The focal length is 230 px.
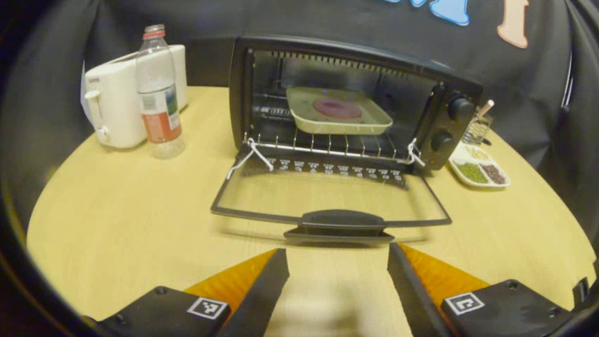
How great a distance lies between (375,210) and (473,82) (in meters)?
0.26

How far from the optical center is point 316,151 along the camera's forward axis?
1.087 ft

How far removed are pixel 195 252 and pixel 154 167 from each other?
7.53 inches

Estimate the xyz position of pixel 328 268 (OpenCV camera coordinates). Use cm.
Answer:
(2.7, 12.6, 22.2)

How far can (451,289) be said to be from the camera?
0.237 feet

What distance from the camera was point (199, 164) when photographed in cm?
34.2

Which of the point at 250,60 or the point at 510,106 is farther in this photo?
the point at 510,106

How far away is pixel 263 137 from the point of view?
0.34 meters

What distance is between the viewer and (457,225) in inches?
10.59

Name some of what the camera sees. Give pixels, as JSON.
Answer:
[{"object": "clear bottle", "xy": [158, 98]}, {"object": "black electric oven", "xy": [365, 71]}, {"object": "white toaster", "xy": [111, 102]}, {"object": "table", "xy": [114, 225]}, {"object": "pale square plate", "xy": [365, 121]}, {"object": "wire rack", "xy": [331, 146]}]

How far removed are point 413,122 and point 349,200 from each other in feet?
0.57

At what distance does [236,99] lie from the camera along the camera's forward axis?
0.28m

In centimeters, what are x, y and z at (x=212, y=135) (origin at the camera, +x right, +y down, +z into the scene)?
(-17.3, -6.9, 41.1)

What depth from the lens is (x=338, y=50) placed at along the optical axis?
224 mm

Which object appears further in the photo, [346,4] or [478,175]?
[346,4]

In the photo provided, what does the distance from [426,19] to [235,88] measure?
582 mm

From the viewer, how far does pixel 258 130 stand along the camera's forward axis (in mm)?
342

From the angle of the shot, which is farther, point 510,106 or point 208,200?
point 510,106
